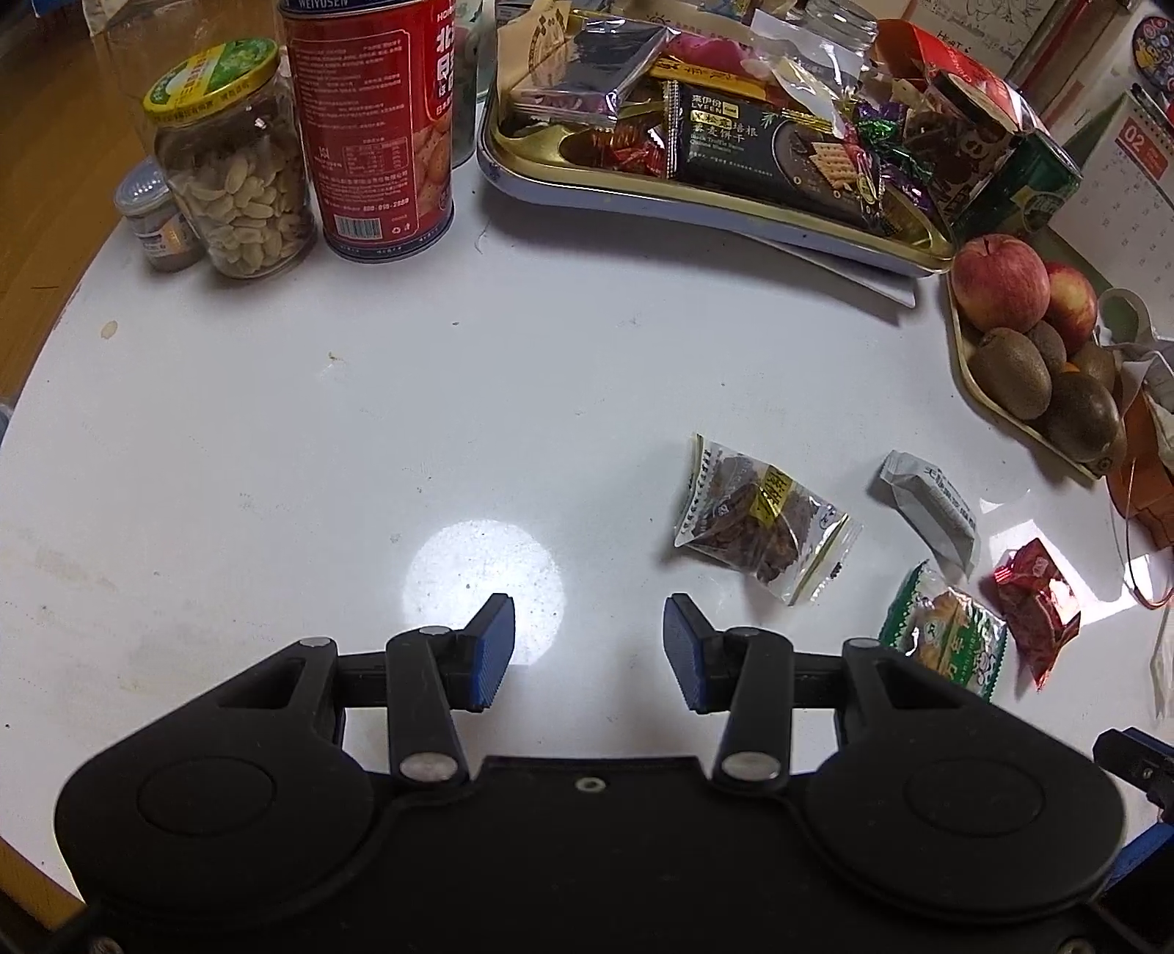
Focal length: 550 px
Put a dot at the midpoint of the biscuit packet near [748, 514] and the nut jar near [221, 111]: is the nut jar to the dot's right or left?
Left
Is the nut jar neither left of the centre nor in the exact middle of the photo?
No
